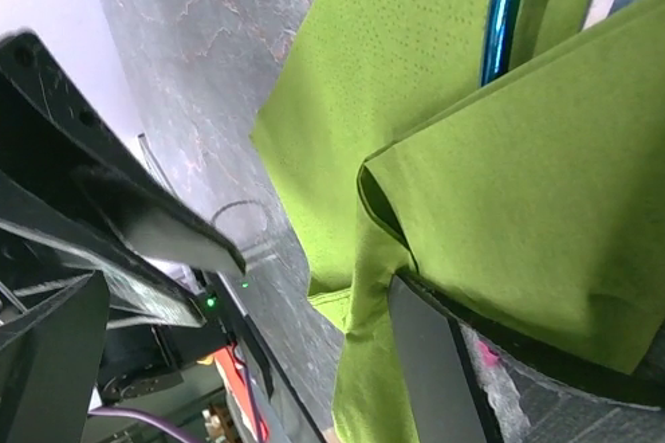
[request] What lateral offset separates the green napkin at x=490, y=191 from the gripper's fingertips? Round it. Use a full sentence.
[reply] With respect to the gripper tips, the lateral displacement of the green napkin at x=490, y=191 is 4 cm to the right.
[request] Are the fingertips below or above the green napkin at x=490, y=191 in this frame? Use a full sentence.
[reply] In the frame, the fingertips are below the green napkin at x=490, y=191.
